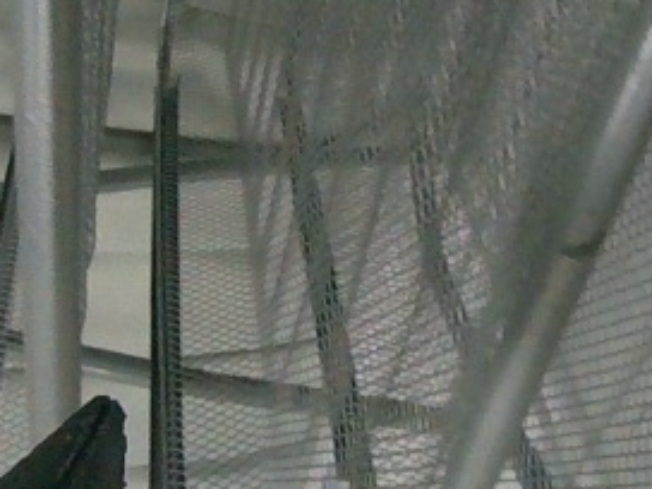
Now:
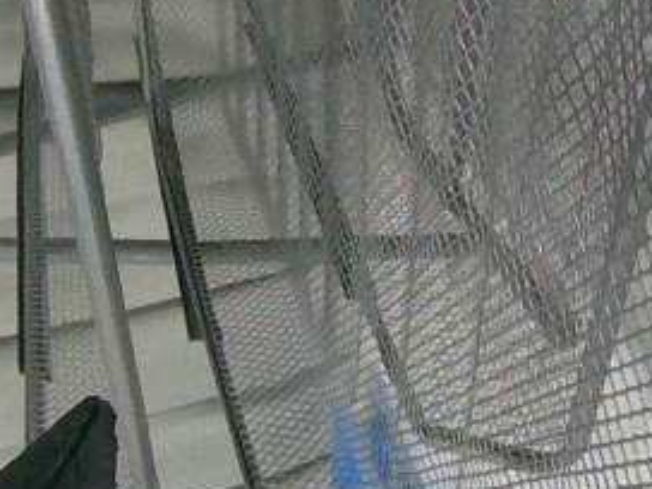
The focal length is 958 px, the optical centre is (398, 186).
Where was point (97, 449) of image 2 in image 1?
on the gripper
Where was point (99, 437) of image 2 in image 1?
on the gripper
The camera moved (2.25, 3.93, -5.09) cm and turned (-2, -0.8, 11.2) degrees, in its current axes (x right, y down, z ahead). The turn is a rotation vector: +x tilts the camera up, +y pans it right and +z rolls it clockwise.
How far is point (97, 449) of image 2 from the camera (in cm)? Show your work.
In image 1: it moves with the camera, so can't triangulate
Depth by eye ~ 9.4 cm
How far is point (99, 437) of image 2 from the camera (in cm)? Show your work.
In image 1: it moves with the camera, so can't triangulate
Depth by eye ~ 9.5 cm
